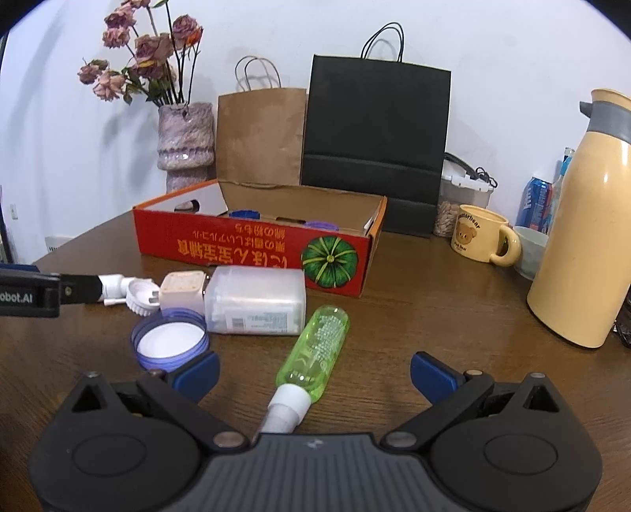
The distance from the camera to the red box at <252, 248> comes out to 32.1 cm.
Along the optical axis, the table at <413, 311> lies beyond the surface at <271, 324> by 6.4 cm.
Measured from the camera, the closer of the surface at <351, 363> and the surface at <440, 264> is the surface at <351, 363>.
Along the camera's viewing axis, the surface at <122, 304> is 26.7 cm out.
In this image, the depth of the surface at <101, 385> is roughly 6.6 cm.
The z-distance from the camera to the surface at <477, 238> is 43.1 cm.
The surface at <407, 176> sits 48.6 cm from the camera.
